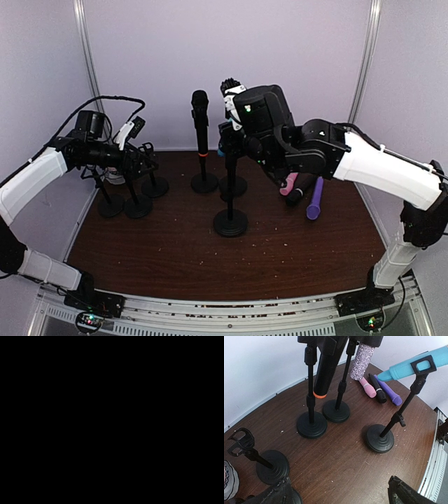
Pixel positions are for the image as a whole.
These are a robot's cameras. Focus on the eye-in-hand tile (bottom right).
1. Quick sanity check: is the light blue microphone at pixel (402, 368) closer than 30 cm to the end effector tips? (Y/N)
Y.
2. For the black stand at pixel (380, 437), what's the left/right correction for the gripper? Roughly is fine.
14 cm to the right.
3. Approach-axis distance from fingertips to the black stand at pixel (380, 437), please. Roughly is fine.
29 cm.
